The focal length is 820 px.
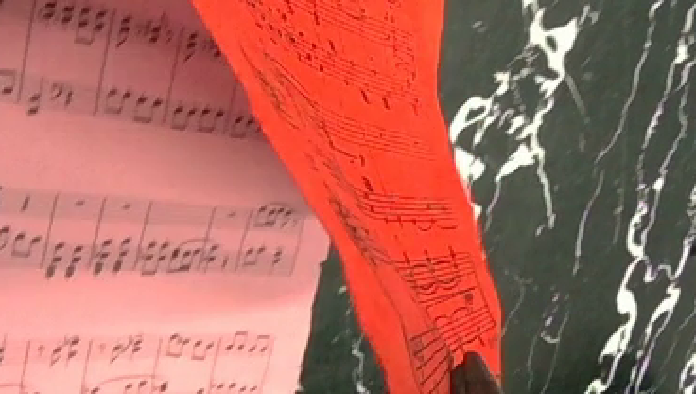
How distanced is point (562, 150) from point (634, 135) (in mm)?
52

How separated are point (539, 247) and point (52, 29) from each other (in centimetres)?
23.4

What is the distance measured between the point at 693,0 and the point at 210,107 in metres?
0.243

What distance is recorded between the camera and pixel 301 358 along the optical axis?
0.314 meters

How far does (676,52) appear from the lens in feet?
1.250

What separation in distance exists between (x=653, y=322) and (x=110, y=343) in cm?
32.3

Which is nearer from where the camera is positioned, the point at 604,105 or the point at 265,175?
the point at 265,175

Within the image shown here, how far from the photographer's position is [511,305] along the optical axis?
380mm

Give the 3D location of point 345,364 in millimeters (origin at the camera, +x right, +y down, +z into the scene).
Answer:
(0, 68, 334)

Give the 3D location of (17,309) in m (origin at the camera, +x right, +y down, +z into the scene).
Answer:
(-0.094, 0.033, 0.249)

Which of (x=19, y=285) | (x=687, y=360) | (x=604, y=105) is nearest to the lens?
(x=19, y=285)

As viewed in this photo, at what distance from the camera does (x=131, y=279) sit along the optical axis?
0.266 m

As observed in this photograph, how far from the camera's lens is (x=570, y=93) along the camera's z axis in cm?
34.9

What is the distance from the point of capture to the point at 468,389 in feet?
0.369

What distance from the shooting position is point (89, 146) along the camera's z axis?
243 millimetres

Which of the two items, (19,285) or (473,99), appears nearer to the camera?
(19,285)

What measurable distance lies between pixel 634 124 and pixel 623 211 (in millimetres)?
48

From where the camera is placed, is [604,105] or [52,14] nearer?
[52,14]

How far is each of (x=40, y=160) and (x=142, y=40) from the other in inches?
1.69

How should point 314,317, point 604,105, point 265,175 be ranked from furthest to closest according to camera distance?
1. point 604,105
2. point 314,317
3. point 265,175

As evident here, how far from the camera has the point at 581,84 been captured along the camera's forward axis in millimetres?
351

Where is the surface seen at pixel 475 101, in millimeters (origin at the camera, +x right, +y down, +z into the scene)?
(51, -37, 320)

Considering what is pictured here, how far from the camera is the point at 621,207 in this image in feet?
1.318
